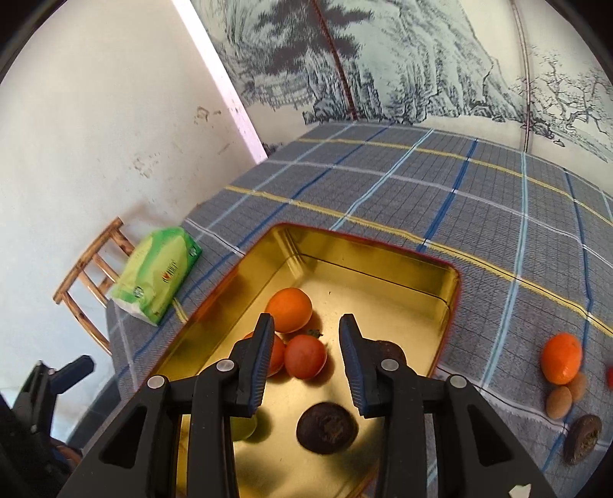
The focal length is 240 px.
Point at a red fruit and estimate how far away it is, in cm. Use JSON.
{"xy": [305, 356], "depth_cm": 15.4}
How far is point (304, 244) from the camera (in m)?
0.235
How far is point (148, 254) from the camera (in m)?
0.269
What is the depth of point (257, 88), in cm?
69.4
